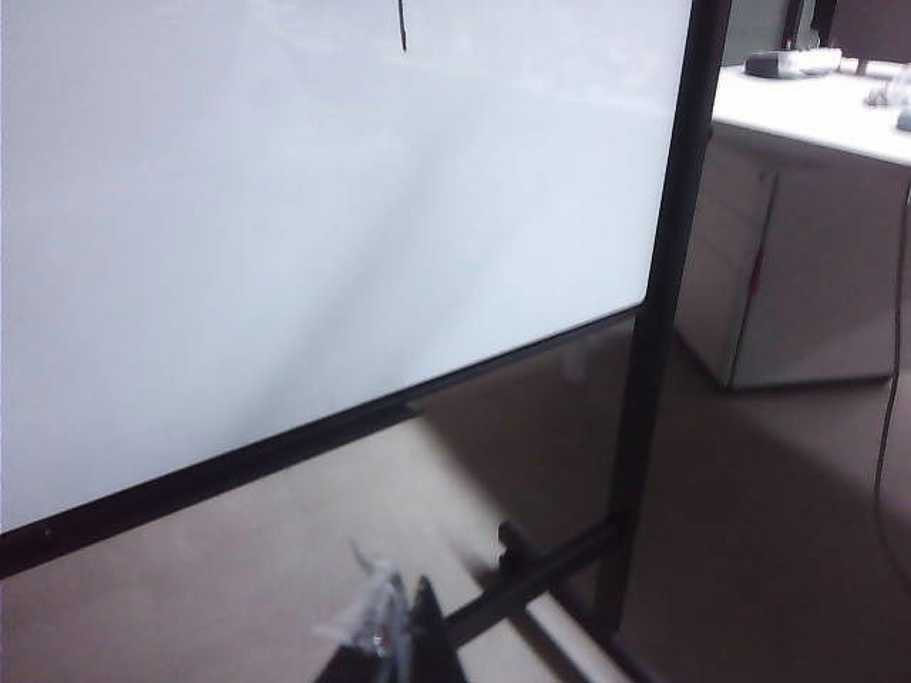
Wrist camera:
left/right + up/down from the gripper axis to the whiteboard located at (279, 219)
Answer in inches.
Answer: 4.8 in left, then 2.3 in down
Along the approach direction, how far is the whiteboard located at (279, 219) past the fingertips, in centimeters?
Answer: Roughly 35.7 cm
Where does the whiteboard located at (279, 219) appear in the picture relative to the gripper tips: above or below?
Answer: Above
